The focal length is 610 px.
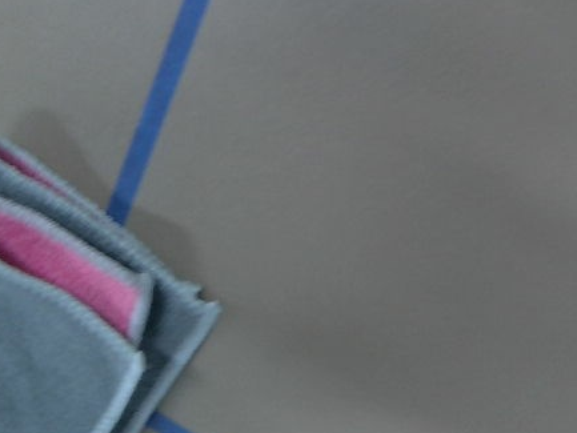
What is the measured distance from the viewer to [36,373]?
277 mm

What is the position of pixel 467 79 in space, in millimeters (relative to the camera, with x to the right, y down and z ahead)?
(63, -48, 212)

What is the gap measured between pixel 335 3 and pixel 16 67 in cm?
14.2

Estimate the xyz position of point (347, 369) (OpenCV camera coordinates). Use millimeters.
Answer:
(23, 60, 247)

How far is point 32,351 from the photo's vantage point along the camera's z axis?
0.903 feet

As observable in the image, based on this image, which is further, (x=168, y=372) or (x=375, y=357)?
(x=168, y=372)

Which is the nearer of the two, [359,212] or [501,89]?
[501,89]

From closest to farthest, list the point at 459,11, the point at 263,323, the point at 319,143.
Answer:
1. the point at 459,11
2. the point at 319,143
3. the point at 263,323

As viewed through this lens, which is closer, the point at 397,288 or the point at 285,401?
the point at 397,288

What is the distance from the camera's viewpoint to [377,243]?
0.764 ft

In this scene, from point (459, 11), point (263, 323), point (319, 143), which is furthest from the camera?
point (263, 323)

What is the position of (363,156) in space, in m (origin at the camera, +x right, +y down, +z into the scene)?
(0.028, -0.022, 0.228)

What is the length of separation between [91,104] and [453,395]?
18.6 centimetres

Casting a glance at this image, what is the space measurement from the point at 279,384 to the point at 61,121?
0.144m

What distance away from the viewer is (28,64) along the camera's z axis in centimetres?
26.3

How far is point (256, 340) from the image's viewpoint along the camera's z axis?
256 mm

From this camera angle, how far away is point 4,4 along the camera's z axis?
260 millimetres

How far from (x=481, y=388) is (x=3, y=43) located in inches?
9.52

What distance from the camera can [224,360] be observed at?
0.861ft

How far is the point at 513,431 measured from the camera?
232 millimetres

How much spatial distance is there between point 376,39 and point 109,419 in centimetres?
19.2

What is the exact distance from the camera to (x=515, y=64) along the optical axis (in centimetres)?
20.6

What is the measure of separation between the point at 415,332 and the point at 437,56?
103 millimetres
